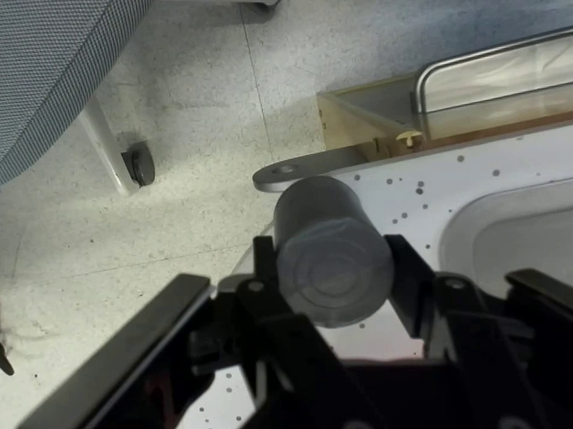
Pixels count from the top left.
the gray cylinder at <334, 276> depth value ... 15 cm
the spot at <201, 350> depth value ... 11 cm
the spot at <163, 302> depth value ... 11 cm
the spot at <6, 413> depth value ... 94 cm
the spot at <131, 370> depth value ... 8 cm
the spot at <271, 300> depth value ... 11 cm
